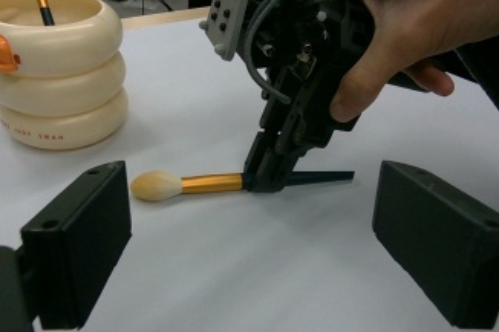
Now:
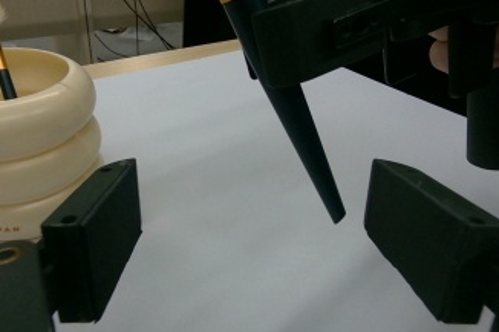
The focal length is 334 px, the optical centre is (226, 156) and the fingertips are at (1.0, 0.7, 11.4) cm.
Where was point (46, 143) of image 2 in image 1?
[86, 64]
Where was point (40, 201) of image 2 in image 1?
[78, 116]
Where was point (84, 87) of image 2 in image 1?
[115, 22]
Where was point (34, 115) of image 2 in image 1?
[76, 40]
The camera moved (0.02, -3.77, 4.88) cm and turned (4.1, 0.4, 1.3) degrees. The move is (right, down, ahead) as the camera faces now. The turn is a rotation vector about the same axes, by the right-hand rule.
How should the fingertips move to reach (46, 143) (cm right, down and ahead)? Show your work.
Match in image 1: (86, 64)
Lens distortion: small
With the camera's turn undone = (86, 64) rotated by (-4.1, -0.4, -1.3) degrees = (84, 92)
Parallax in y = 92 - 143 = -51 px
Pixels from centre = 92 - 156 = -64 px
Depth = (focal length · move down - pixels from centre · move ahead) / parallax = (334 · (-3.77) - (-64) · 4.88) / (-51) = (-1259.18 - (-312.32)) / (-51) = -946.86 / (-51) = 18.6 cm
Right of the camera = (x - centre x) · depth / focal length = (46 - 226) · 18.6 / 334 = -10.0 cm
Down from the camera = (y - centre y) · depth / focal length = (143 - 156) · 18.6 / 334 = -0.7 cm
From the fingertips = (right, down, depth) - fingertips = (-10.0, -0.7, 18.6) - (1.0, 0.7, 11.4) = (-11.0, -1.4, 7.2) cm
Between the fingers? no
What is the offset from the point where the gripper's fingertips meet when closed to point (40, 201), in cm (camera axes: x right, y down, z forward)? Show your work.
Match in image 1: (78, 116)
Lens distortion: small
With the camera's turn undone = (78, 116) rotated by (-4.1, -0.4, -1.3) degrees = (75, 143)
Parallax in y = 143 - 201 = -58 px
Pixels from centre = 143 - 156 = -13 px
Depth = (focal length · move down - pixels from centre · move ahead) / parallax = (334 · (-3.77) - (-13) · 4.88) / (-58) = (-1259.18 - (-63.44)) / (-58) = -1195.74 / (-58) = 20.6 cm
Right of the camera = (x - centre x) · depth / focal length = (40 - 226) · 20.6 / 334 = -11.5 cm
Down from the camera = (y - centre y) · depth / focal length = (201 - 156) · 20.6 / 334 = 2.8 cm
From the fingertips = (right, down, depth) - fingertips = (-11.5, 2.8, 20.6) - (1.0, 0.7, 11.4) = (-12.5, 2.1, 9.2) cm
Between the fingers? no
